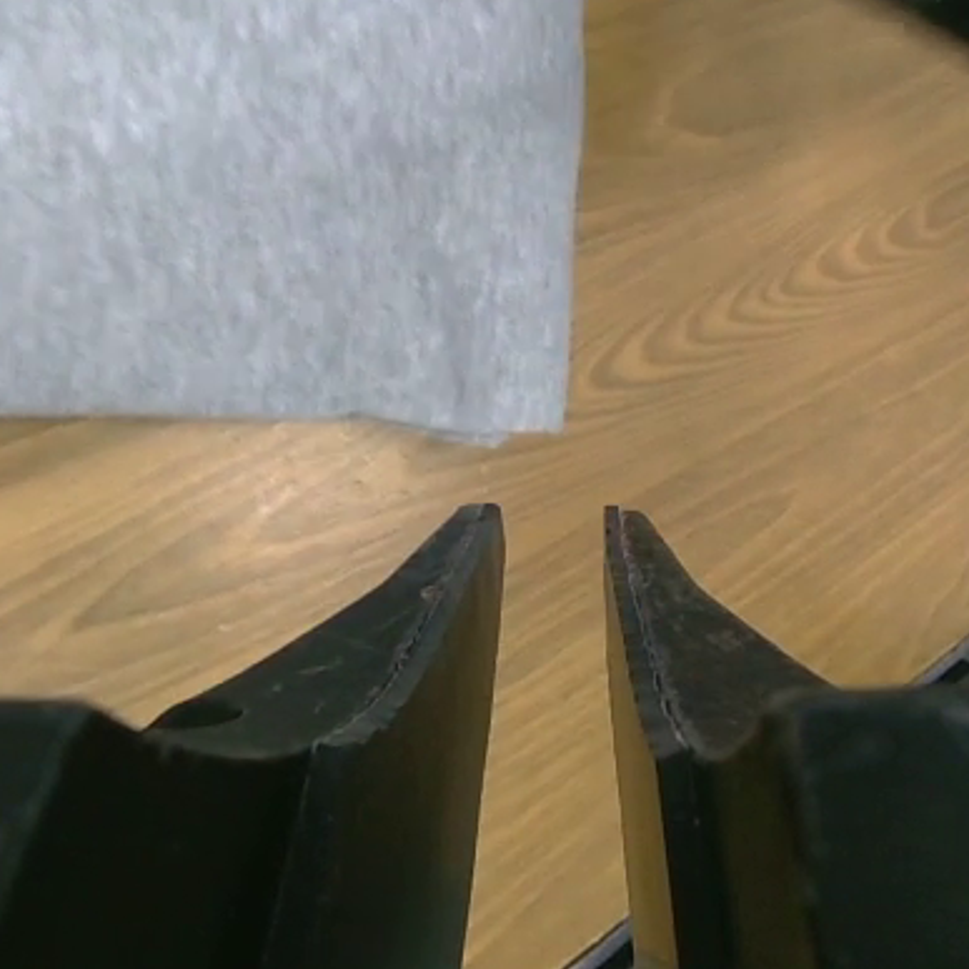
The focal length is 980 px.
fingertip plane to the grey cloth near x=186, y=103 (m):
0.112
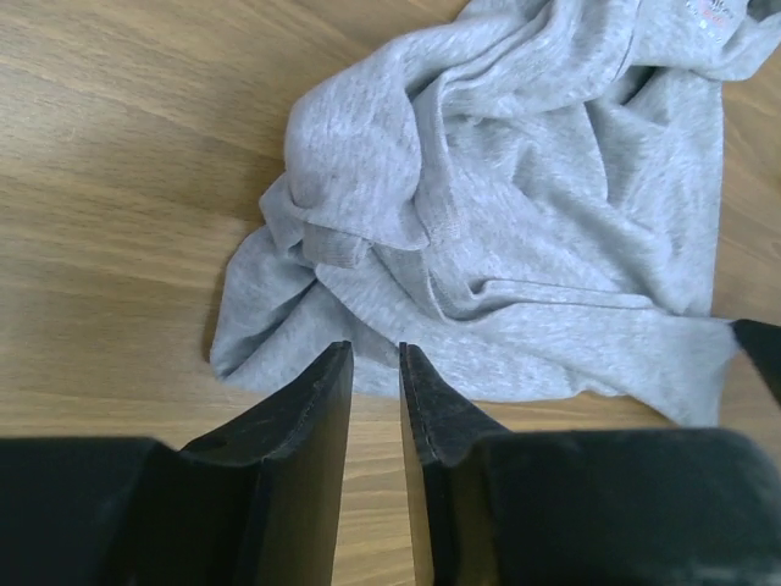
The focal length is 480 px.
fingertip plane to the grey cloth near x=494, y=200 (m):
0.093
